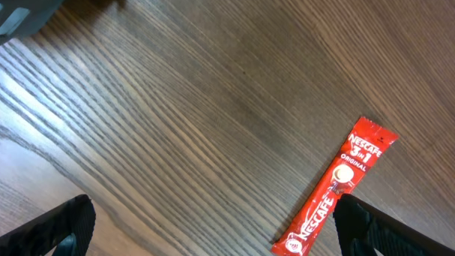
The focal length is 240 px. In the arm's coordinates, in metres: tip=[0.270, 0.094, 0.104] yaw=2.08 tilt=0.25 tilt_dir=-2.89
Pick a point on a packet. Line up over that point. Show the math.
Packet: at (370, 139)
Going straight down, the gripper lands at: (206, 130)
Offset right in the picture ≈ 0.147 m
Offset up in the picture ≈ -0.006 m
Picture right, in the arm's axes = (cos(yaw), sin(yaw)) = (cos(2.08), sin(2.08)) = (-0.487, 0.873)
Picture up, in the arm's axes = (-sin(yaw), cos(yaw)) = (-0.873, -0.487)
Move = offset right × picture right + offset up × picture up = 0.147 × (-0.487, 0.873) + (-0.006) × (-0.873, -0.487) = (-0.066, 0.131) m
Goal = tip + move = (0.270, 0.094) + (-0.066, 0.131) = (0.204, 0.225) m
Distance to move = √((-0.066)² + 0.131²) = 0.147 m
Lined up before moving (within 0.02 m)? 0.147 ≥ 0.02, so no
